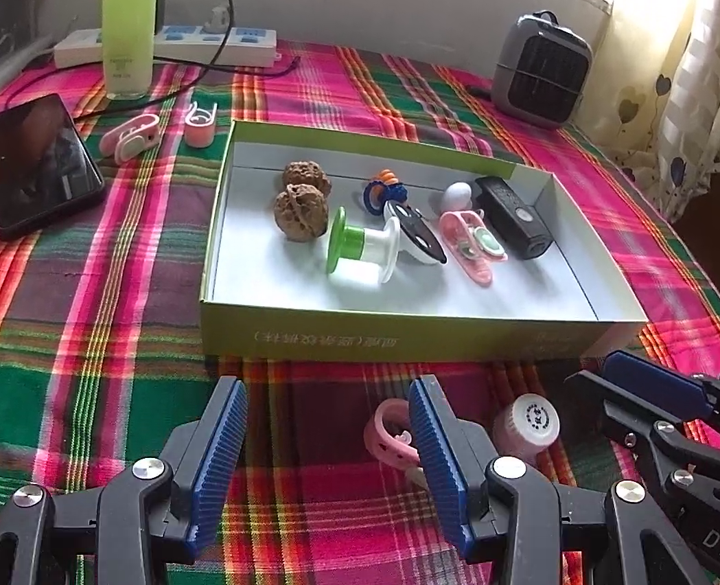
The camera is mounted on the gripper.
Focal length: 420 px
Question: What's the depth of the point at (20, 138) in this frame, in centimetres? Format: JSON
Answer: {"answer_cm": 21.6}

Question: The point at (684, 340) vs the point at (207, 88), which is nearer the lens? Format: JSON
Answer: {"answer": "point at (684, 340)"}

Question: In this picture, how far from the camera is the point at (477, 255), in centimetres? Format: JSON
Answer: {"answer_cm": 24.6}

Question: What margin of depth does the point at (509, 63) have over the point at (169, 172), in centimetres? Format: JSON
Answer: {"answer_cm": 18.6}

